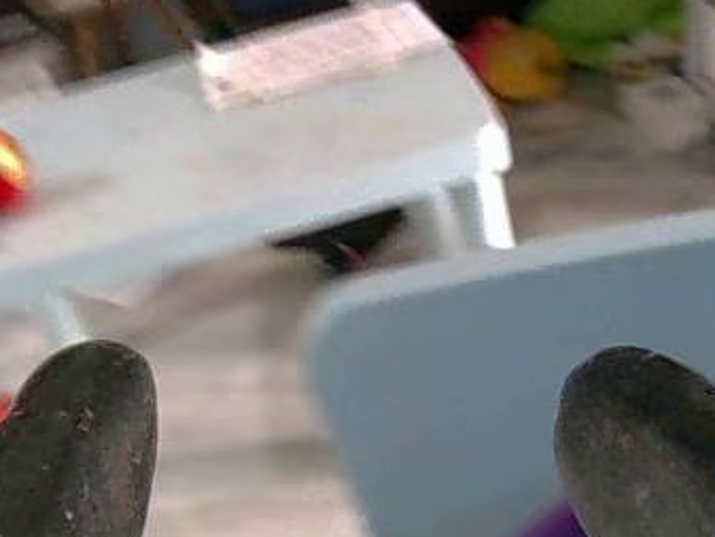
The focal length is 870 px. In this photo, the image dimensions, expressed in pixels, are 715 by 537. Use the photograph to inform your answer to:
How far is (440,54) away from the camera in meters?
1.049

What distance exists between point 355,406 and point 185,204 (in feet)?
1.730

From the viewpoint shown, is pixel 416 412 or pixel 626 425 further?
pixel 416 412

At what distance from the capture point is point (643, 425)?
0.277 feet

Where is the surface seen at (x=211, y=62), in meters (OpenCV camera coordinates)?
(-0.202, -0.280, 1.177)

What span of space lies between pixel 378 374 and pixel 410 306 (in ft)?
0.121

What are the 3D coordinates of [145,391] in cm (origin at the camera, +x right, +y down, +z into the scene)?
(-2.3, 1.3, 9.2)

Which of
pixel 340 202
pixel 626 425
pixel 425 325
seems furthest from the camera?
pixel 340 202

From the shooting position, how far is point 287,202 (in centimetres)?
85.9

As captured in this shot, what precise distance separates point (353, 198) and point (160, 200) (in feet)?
0.669

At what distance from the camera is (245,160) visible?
932 mm

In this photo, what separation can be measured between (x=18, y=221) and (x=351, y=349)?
0.659 meters

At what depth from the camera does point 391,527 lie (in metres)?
0.431

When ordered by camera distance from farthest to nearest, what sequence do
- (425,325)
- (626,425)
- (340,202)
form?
1. (340,202)
2. (425,325)
3. (626,425)

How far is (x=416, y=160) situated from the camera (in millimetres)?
870

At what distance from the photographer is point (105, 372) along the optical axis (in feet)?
0.282

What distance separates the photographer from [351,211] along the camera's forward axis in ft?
2.860

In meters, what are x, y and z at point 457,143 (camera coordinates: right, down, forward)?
(0.097, -0.124, 0.874)

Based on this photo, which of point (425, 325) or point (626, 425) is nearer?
point (626, 425)

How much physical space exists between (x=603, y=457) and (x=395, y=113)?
877mm

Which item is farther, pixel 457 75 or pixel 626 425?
pixel 457 75

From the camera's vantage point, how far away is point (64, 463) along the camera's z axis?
0.227 feet

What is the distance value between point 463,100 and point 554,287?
59.8 centimetres
